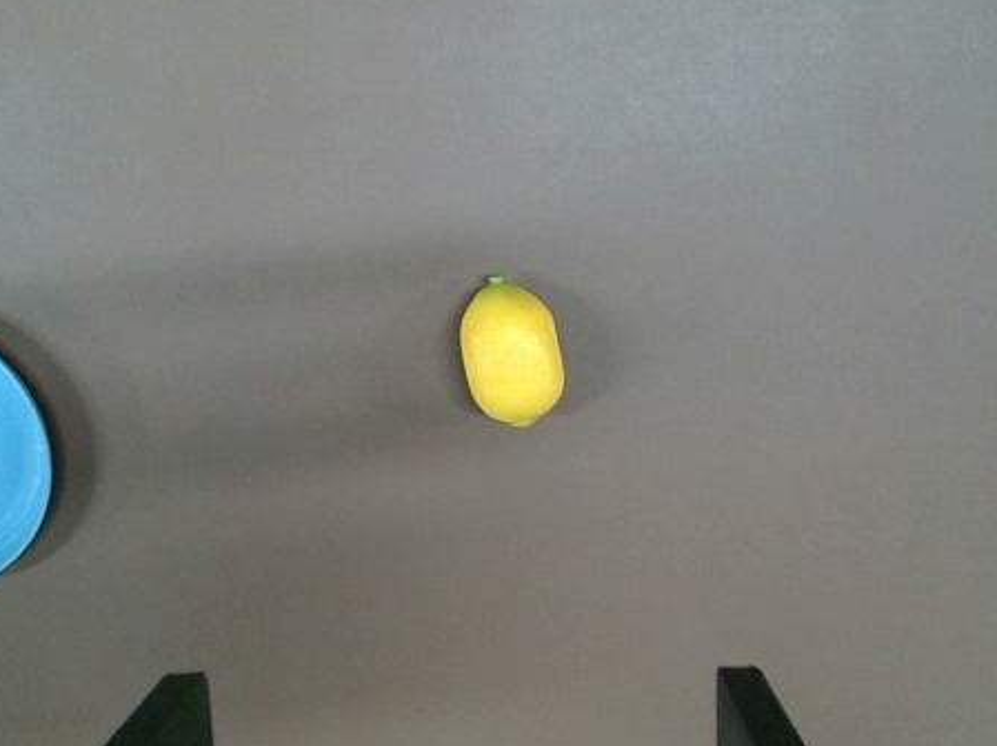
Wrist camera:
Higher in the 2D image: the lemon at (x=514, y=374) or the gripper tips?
the lemon at (x=514, y=374)
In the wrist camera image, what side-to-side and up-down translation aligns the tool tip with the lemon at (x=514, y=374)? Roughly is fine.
9 millimetres right and 16 millimetres up
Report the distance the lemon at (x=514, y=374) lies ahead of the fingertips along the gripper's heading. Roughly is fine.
roughly 343 millimetres
